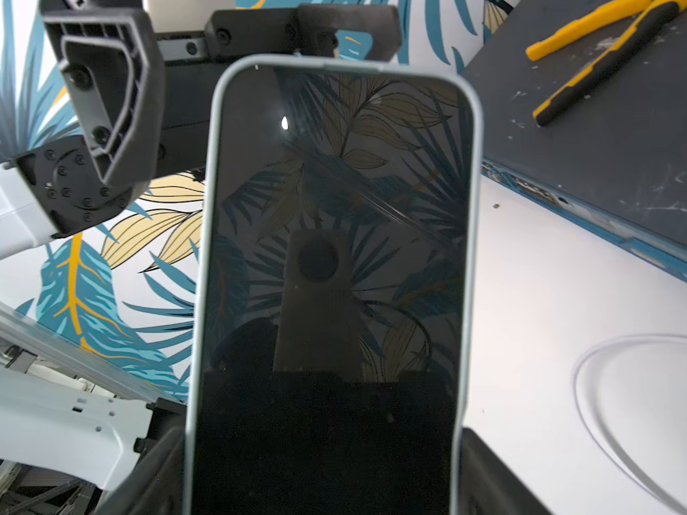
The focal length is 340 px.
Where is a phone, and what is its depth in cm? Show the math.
Pixel: (328, 381)
Edge pixels: (196, 303), (469, 321)
Apparent size = sqrt((469 - 196)**2 + (321 - 303)**2) = 274 px
True size ~ 7.4 cm
Depth = focal length * true size / apparent size = 340 * 7.4 / 274 = 9.2 cm
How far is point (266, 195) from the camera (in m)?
0.092
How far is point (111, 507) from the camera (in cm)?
6.6
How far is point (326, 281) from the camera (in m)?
0.093
